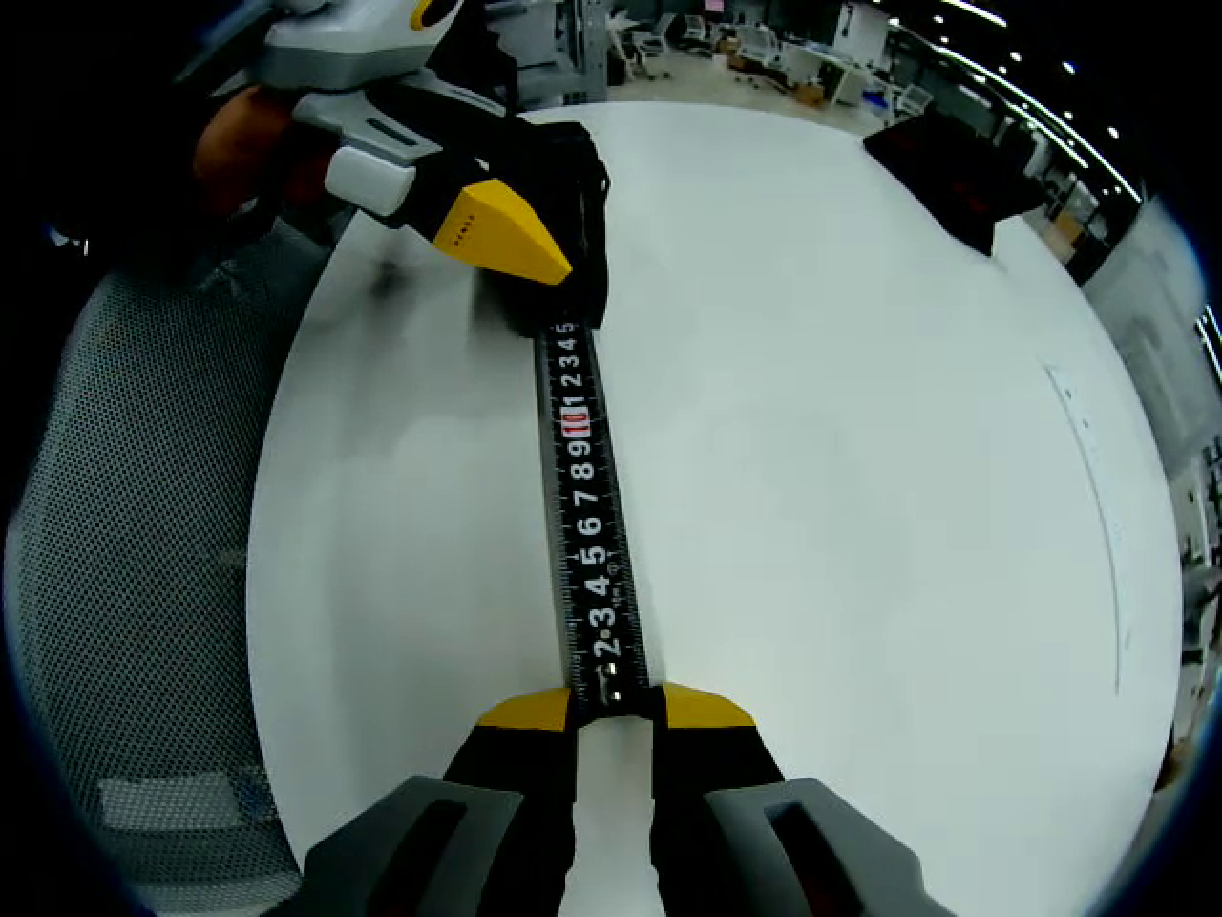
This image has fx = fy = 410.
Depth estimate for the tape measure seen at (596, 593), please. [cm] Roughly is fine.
12 cm, roughly.

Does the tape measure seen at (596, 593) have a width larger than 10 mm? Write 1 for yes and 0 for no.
1

